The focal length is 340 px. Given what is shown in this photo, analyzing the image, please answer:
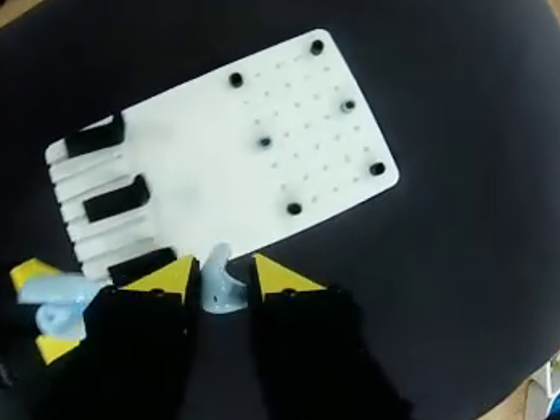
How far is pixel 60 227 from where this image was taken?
27.7 centimetres

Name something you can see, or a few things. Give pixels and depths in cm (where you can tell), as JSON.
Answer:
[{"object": "small pale earbud", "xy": [219, 287]}, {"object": "small black pegs", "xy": [350, 103], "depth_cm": 28.3}]

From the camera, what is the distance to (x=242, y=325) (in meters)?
0.291

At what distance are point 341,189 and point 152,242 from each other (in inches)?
6.64

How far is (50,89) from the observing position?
27.3 centimetres

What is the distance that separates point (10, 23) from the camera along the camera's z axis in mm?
266

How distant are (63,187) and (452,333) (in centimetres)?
40.9

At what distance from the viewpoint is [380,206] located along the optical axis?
29.7 centimetres

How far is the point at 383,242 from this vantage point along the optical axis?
0.298 meters

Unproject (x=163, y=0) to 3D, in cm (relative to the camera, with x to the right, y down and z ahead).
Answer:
(-11.5, -20.7, 27.9)

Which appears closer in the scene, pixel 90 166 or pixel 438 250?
pixel 90 166

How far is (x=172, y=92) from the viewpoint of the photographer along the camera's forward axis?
0.277 metres

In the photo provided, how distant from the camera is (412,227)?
30.0 centimetres

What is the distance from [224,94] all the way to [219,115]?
1.9 centimetres

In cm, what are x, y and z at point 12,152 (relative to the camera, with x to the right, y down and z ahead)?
(-27.7, -4.6, 27.1)

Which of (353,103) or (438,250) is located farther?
(438,250)

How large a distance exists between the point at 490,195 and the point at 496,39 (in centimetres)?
18.2
